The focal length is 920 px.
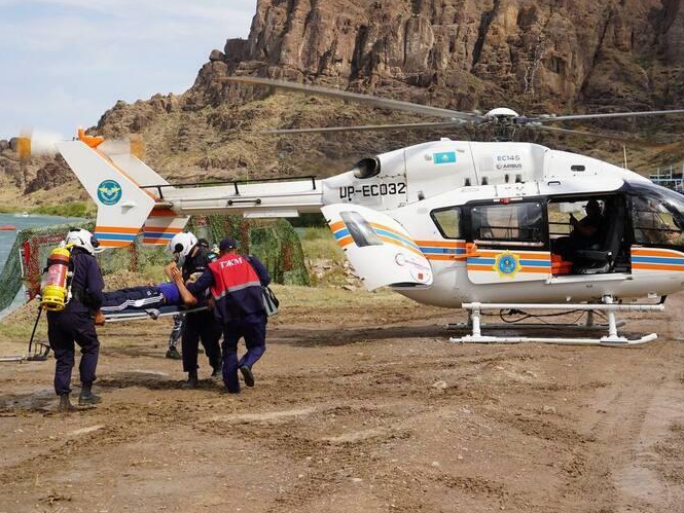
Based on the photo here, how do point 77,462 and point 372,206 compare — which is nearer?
point 77,462

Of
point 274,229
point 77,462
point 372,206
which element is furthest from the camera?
point 274,229

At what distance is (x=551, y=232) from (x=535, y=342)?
1938 mm

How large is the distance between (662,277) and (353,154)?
202 inches

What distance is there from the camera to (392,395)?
9.46 meters

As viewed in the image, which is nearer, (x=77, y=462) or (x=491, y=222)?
(x=77, y=462)

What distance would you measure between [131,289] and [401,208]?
16.0 feet

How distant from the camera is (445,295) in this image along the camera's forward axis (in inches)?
532

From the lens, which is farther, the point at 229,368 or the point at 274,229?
the point at 274,229

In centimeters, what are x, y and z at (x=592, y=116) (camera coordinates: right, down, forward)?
(359, -200, 1307)

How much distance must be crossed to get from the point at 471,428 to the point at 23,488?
3.56 metres

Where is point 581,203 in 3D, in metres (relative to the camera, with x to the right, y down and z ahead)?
(3.58, -0.80, 13.67)

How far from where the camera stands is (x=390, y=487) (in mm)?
6118

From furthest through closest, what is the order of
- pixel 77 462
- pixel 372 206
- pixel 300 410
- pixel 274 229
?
pixel 274 229
pixel 372 206
pixel 300 410
pixel 77 462

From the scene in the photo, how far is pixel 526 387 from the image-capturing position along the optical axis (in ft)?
32.2

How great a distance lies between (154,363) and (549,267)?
5.68 m

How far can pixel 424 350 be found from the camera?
12.7 metres

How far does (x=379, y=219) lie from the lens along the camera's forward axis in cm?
1329

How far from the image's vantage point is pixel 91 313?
915cm

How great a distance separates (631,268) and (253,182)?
589 cm

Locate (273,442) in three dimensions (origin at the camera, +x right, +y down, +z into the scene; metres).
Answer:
(-0.57, 1.54, 7.61)

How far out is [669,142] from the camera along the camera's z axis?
46.5 ft

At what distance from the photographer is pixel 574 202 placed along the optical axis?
43.8ft
